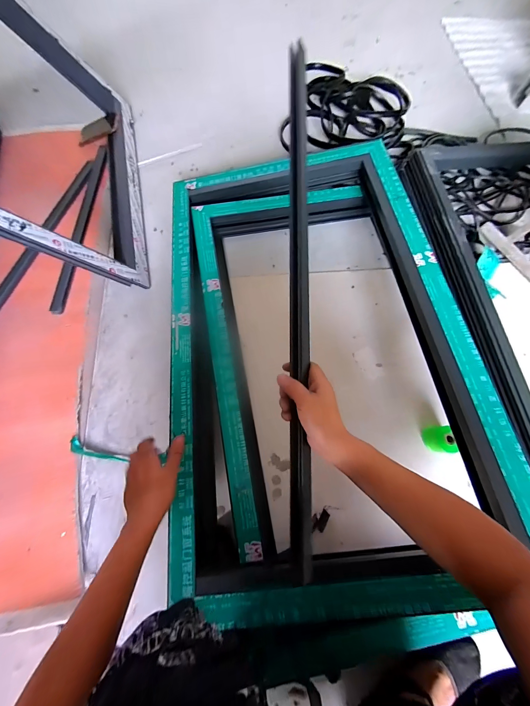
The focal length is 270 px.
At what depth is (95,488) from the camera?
571 mm

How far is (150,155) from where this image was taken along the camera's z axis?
0.89 m

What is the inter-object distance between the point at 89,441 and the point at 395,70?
1707 millimetres

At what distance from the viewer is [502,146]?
34.19 inches

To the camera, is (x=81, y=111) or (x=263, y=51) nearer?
(x=81, y=111)

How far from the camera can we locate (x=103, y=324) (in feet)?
2.26

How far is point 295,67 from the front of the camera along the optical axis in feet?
1.50

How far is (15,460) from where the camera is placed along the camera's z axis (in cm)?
57.1

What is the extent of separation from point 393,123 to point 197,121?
2.265 feet

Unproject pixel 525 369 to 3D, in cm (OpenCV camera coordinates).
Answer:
(67.0, 4.3, 70.3)

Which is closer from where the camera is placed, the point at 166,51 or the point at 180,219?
the point at 180,219

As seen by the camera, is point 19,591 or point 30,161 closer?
point 19,591

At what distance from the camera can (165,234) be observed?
2.590 ft

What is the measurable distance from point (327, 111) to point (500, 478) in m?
1.17

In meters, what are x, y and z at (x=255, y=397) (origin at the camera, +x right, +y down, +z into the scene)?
(-0.021, 0.102, 0.623)

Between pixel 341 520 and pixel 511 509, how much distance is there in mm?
282

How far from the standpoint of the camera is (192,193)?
0.75 metres

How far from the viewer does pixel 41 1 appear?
1.04m

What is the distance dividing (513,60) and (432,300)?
1.31m

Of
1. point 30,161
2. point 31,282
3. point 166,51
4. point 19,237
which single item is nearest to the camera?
point 19,237

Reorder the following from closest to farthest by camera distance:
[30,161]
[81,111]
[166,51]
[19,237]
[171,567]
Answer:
[171,567] → [19,237] → [30,161] → [81,111] → [166,51]

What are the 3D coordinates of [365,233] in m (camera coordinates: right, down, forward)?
(0.294, -0.351, 0.800)

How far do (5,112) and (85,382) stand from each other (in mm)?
1506
